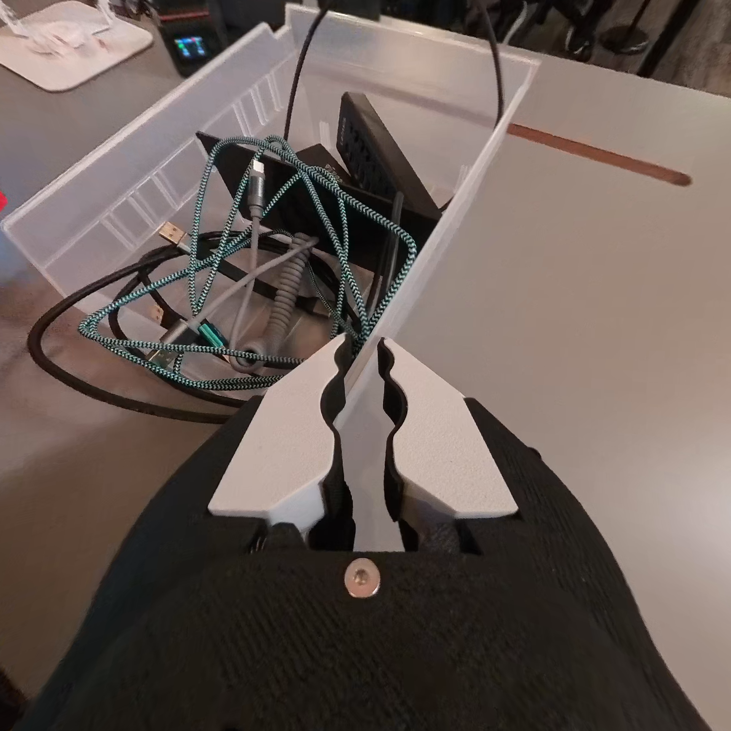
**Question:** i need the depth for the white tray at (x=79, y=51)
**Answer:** The range from the camera to the white tray at (x=79, y=51) is 42.4 centimeters.

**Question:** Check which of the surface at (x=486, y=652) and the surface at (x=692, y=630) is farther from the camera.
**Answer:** Of the two, the surface at (x=486, y=652) and the surface at (x=692, y=630), the farther is the surface at (x=692, y=630).

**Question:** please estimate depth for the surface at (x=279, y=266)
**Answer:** The depth at the surface at (x=279, y=266) is 25.4 centimeters.

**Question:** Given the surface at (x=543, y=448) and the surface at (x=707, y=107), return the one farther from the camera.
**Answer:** Between the surface at (x=707, y=107) and the surface at (x=543, y=448), the one that lies farther from the camera is the surface at (x=707, y=107).

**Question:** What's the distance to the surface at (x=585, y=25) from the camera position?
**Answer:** Looking through the camera, the surface at (x=585, y=25) is about 157.7 centimeters away.

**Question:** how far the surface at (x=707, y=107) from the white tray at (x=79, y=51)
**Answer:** The surface at (x=707, y=107) and the white tray at (x=79, y=51) sit about 80.1 centimeters from each other.

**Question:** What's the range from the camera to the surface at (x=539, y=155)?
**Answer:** The surface at (x=539, y=155) sits 32.6 centimeters from the camera.

